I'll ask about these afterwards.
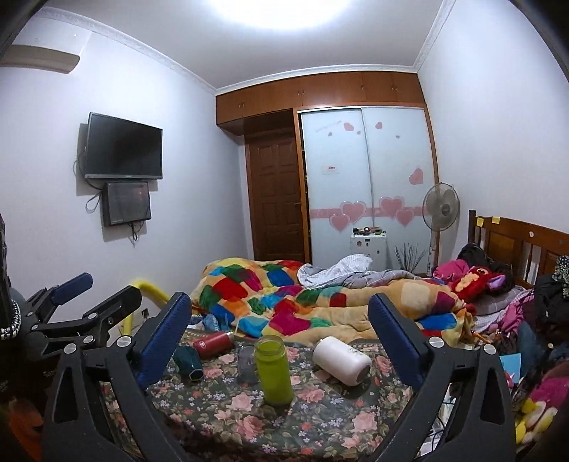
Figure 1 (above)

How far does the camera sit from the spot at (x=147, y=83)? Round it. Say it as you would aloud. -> one hundred thirty-one centimetres
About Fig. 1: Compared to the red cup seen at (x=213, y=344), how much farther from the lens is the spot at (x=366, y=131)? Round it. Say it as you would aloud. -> one hundred forty-nine centimetres
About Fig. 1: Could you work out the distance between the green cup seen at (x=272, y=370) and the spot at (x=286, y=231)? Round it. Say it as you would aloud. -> two hundred eighty-one centimetres
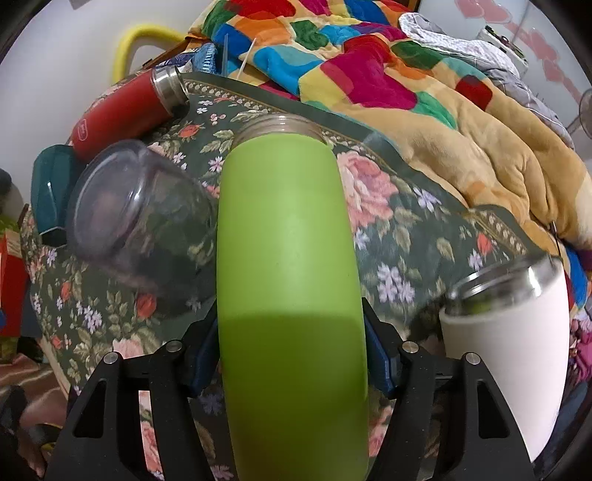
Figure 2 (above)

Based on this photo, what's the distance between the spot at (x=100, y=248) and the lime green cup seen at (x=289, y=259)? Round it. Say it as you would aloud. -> seven centimetres
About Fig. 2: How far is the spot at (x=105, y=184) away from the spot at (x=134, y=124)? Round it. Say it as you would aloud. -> fourteen centimetres
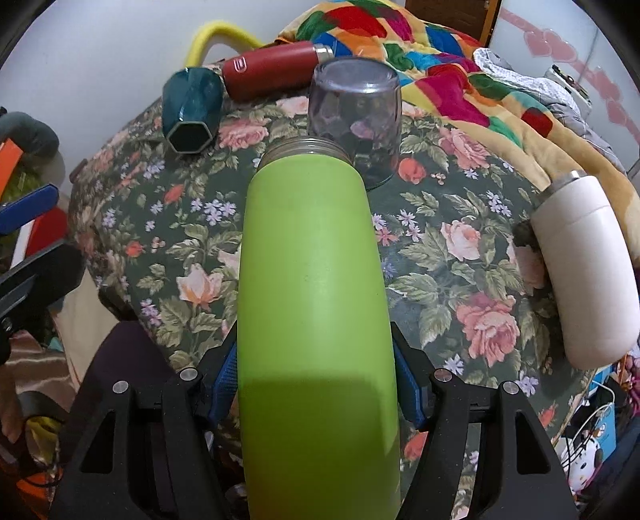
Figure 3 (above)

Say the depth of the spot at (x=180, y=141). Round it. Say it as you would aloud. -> nineteen centimetres
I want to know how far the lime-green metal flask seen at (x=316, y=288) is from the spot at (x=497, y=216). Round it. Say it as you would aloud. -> eighteen centimetres
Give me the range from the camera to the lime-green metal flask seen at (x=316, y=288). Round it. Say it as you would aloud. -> eight centimetres
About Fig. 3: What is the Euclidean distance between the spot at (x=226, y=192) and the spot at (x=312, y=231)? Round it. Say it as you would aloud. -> thirteen centimetres
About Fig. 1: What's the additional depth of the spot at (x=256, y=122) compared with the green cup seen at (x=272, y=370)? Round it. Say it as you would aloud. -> two hundred twenty-two centimetres
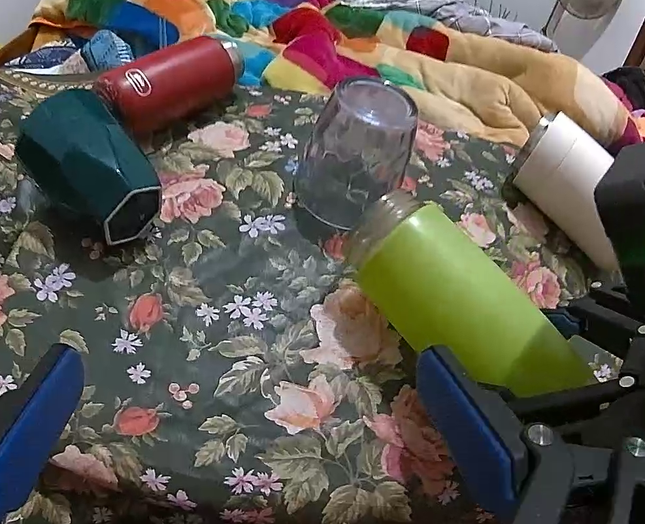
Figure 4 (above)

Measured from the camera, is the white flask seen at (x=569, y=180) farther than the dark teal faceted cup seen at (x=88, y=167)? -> yes
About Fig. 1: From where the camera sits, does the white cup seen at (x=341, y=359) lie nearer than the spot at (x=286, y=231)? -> yes
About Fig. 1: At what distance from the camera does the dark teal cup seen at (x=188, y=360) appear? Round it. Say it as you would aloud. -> forty-seven centimetres
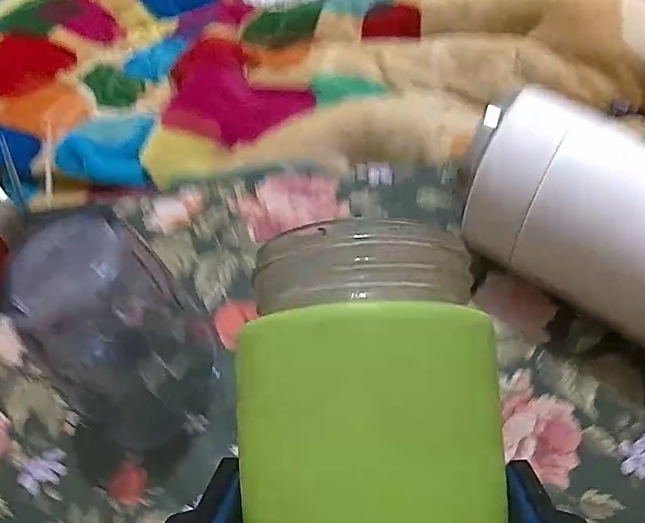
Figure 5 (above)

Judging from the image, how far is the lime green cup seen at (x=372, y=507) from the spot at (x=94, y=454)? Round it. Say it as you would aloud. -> sixteen centimetres
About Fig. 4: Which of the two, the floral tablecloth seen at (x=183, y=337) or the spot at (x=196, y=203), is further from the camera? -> the spot at (x=196, y=203)
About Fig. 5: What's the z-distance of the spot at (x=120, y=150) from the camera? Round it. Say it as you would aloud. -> forty-nine centimetres
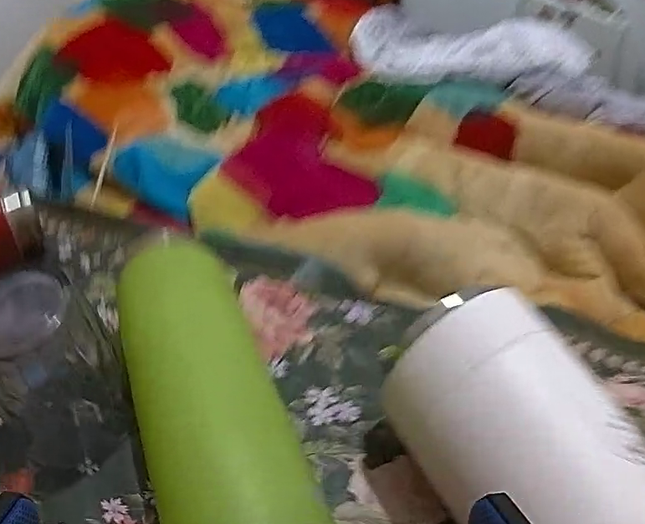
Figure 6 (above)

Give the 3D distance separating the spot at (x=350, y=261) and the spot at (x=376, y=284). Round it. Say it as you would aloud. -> three centimetres
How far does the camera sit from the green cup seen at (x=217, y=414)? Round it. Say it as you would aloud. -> nineteen centimetres
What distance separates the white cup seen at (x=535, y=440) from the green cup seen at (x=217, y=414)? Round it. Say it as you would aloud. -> twelve centimetres
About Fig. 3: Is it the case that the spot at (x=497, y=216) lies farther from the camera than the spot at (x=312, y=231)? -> yes
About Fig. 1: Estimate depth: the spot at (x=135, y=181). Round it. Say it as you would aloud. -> one hundred thirty-two centimetres
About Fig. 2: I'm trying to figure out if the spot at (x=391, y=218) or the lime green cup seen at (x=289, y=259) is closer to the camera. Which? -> the lime green cup seen at (x=289, y=259)
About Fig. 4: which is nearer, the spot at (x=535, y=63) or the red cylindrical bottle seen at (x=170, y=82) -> the red cylindrical bottle seen at (x=170, y=82)
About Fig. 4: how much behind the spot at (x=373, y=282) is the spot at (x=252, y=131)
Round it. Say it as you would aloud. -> eleven centimetres
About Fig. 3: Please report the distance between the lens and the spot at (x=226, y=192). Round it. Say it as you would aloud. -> nineteen centimetres
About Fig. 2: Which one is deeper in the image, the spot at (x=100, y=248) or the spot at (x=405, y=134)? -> the spot at (x=405, y=134)
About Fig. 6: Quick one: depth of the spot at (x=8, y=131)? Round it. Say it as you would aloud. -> seventy-three centimetres
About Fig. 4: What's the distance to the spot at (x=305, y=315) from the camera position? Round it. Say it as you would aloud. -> twenty-three centimetres
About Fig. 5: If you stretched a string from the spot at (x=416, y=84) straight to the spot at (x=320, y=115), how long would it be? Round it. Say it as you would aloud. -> fifteen centimetres
